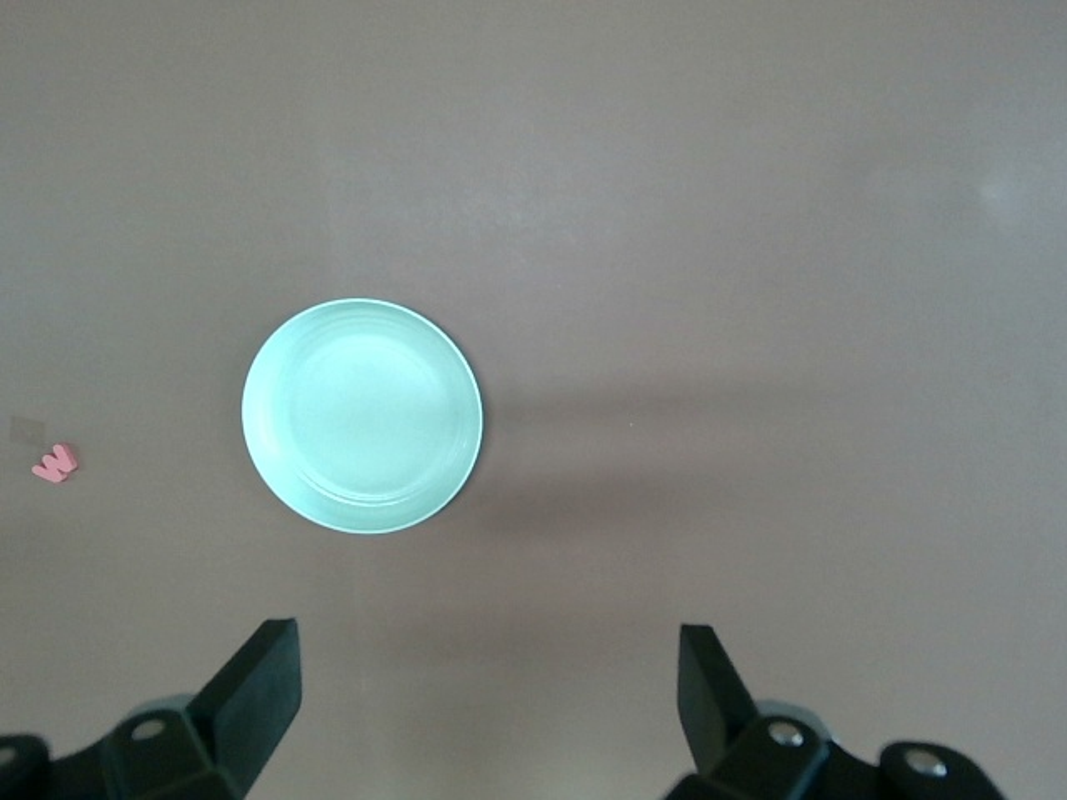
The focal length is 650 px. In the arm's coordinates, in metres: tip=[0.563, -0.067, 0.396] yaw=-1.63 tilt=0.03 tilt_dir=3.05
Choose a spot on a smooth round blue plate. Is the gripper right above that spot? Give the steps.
Smooth round blue plate: pixel (360, 409)
Where the gripper would land: (521, 407)
Error right in the image ≈ -0.137 m
Error up in the image ≈ 0.001 m
Image right, in the arm's axes = (cos(yaw), sin(yaw)) = (cos(-1.63), sin(-1.63)) = (-0.059, -0.998)
Image up, in the arm's axes = (-sin(yaw), cos(yaw)) = (0.998, -0.059)
Move = error right × image right + error up × image up = -0.137 × (-0.059, -0.998) + 0.001 × (0.998, -0.059) = (0.009, 0.137) m
Target = tip + move = (0.563, -0.067) + (0.009, 0.137) = (0.572, 0.070) m
Distance to move = √(0.009² + 0.137²) = 0.137 m
Lined up (within 0.02 m)? 0.137 ≥ 0.02, so no
